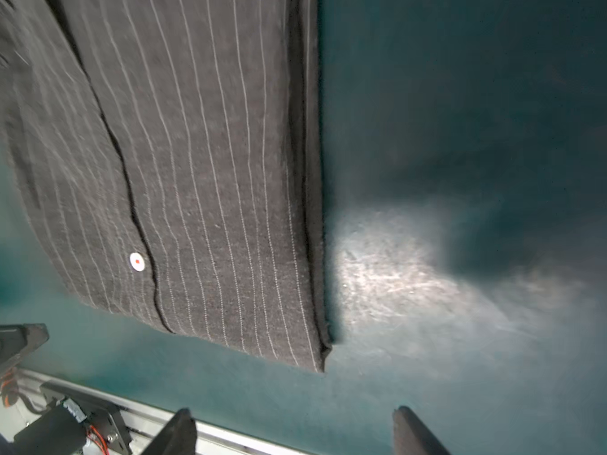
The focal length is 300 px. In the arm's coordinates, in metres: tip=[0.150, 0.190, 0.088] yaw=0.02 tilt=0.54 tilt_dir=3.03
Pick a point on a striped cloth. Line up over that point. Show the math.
Striped cloth: at (151, 96)
Spot straight below the gripper: (360, 303)
Gap right in the picture ≈ -0.095 m
Gap up in the picture ≈ 0.092 m
Picture right, in the arm's axes = (cos(yaw), sin(yaw)) = (cos(0.02), sin(0.02)) = (1.000, 0.020)
Picture up, in the arm's axes = (-sin(yaw), cos(yaw)) = (-0.020, 1.000)
Move = gap right * picture right + gap up * picture up = -0.095 * (1.000, 0.020) + 0.092 * (-0.020, 1.000) = (-0.097, 0.090) m
Goal = tip + move = (0.150, 0.190) + (-0.097, 0.090) = (0.053, 0.280) m
Length of the move = sqrt((-0.097)^2 + 0.090^2) = 0.132 m
Lined up before moving (within 0.02 m)? 0.132 >= 0.02, so no
